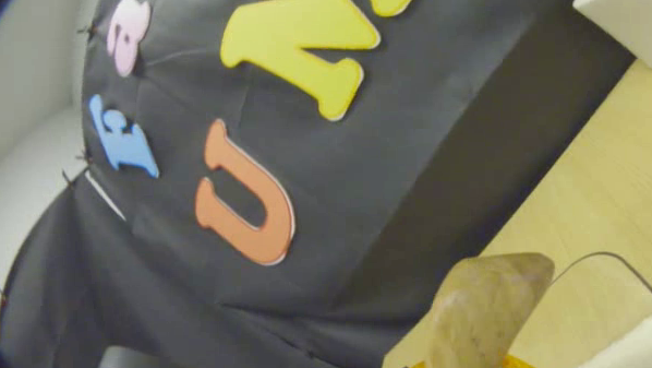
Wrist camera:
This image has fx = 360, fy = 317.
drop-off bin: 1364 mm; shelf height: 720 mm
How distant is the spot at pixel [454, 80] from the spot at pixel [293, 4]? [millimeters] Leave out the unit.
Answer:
312
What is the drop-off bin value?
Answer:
1364 mm
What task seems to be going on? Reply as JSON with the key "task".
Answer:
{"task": "unclear, possibly handling the brown potato-like object"}
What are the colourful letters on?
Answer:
A black sheet or cloth
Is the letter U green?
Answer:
No, the letter U is orange.
